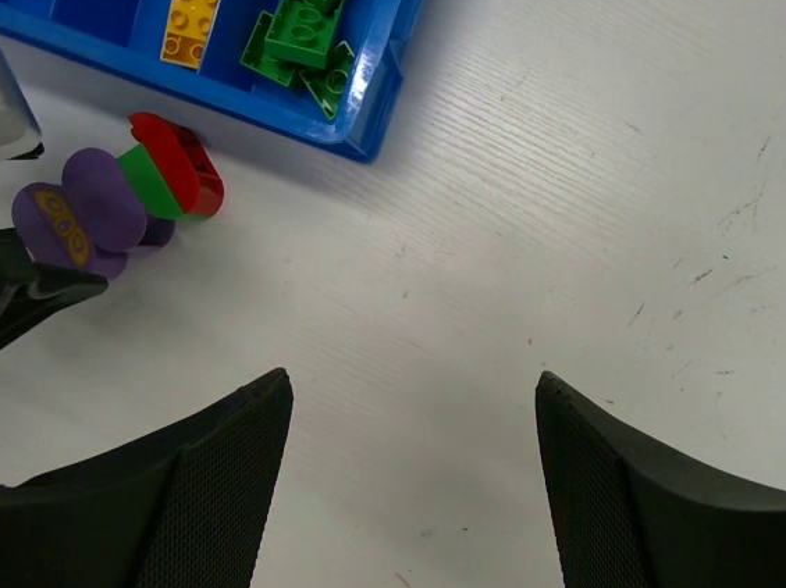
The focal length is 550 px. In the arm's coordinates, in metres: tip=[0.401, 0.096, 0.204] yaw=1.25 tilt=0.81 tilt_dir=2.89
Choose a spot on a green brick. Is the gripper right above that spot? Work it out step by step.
Green brick: at (302, 32)
Where the gripper would land: (449, 323)
Offset right in the picture ≈ -0.078 m
Offset up in the picture ≈ 0.161 m
Picture right, in the arm's axes = (cos(yaw), sin(yaw)) = (cos(1.25), sin(1.25)) = (0.315, 0.949)
Picture up, in the arm's axes = (-sin(yaw), cos(yaw)) = (-0.949, 0.315)
Move = offset right * picture right + offset up * picture up = -0.078 * (0.315, 0.949) + 0.161 * (-0.949, 0.315) = (-0.177, -0.023) m
Goal = tip + move = (0.401, 0.096) + (-0.177, -0.023) = (0.224, 0.073) m
Length of the move = sqrt((-0.177)^2 + (-0.023)^2) = 0.178 m
Lined up (within 0.02 m)? 0.178 >= 0.02, so no
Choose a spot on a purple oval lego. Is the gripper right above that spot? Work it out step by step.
Purple oval lego: at (107, 209)
Where the gripper would land: (449, 323)
Offset right in the picture ≈ -0.199 m
Offset up in the picture ≈ 0.068 m
Picture right, in the arm's axes = (cos(yaw), sin(yaw)) = (cos(1.25), sin(1.25)) = (0.315, 0.949)
Picture up, in the arm's axes = (-sin(yaw), cos(yaw)) = (-0.949, 0.315)
Move = offset right * picture right + offset up * picture up = -0.199 * (0.315, 0.949) + 0.068 * (-0.949, 0.315) = (-0.127, -0.167) m
Goal = tip + move = (0.401, 0.096) + (-0.127, -0.167) = (0.274, -0.071) m
Length of the move = sqrt((-0.127)^2 + (-0.167)^2) = 0.210 m
Lined up (within 0.02 m)? 0.210 >= 0.02, so no
